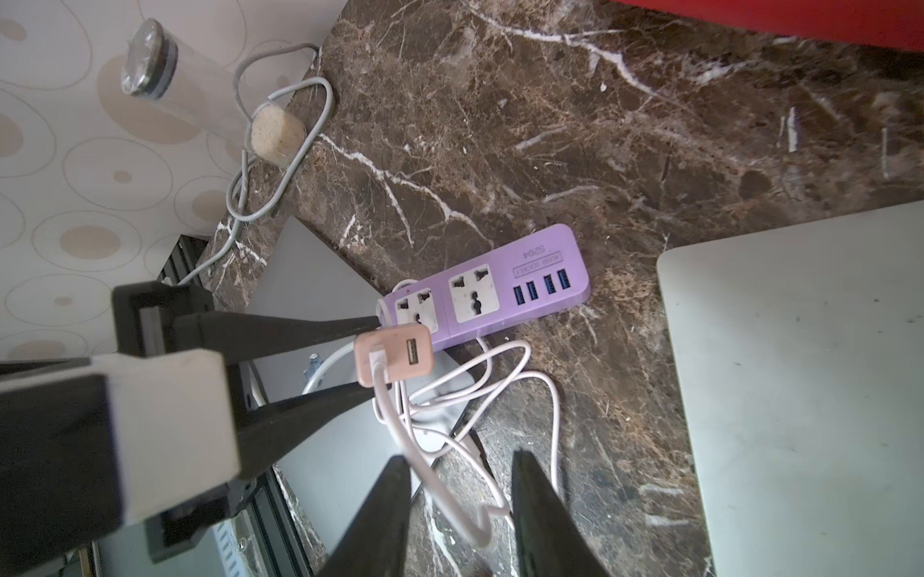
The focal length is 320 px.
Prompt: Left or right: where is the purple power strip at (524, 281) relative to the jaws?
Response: right

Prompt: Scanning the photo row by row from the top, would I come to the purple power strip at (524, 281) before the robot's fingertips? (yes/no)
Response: Yes

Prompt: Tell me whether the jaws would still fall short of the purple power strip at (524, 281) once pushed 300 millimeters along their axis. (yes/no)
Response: No

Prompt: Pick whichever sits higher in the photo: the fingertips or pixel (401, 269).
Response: Pixel (401, 269)

